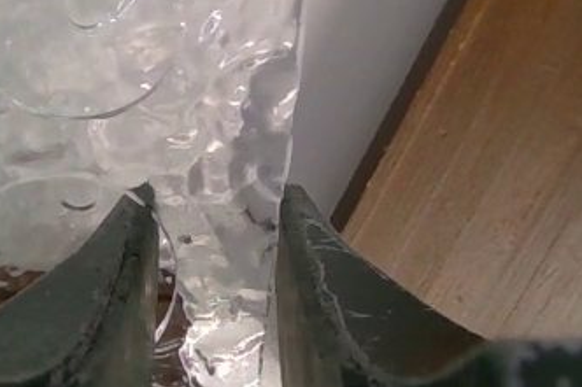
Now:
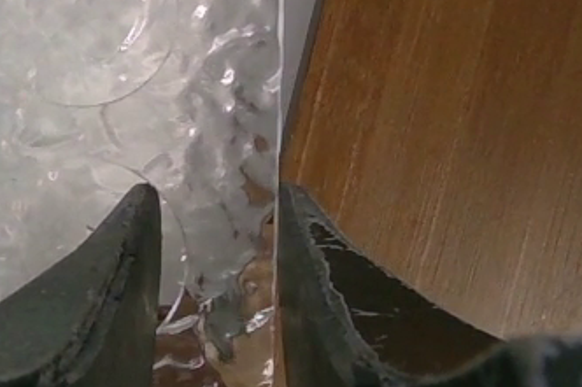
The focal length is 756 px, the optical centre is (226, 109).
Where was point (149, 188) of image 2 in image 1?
moved
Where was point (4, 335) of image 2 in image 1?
on the gripper
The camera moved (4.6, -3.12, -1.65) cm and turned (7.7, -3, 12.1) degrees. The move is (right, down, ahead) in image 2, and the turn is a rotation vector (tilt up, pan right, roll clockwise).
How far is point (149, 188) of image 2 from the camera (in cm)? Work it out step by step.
In image 1: it moved, so can't triangulate
Estimated depth ≈ 13.5 cm
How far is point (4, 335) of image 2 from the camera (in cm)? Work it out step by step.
In image 1: it moves with the camera, so can't triangulate
Estimated depth ≈ 7.5 cm
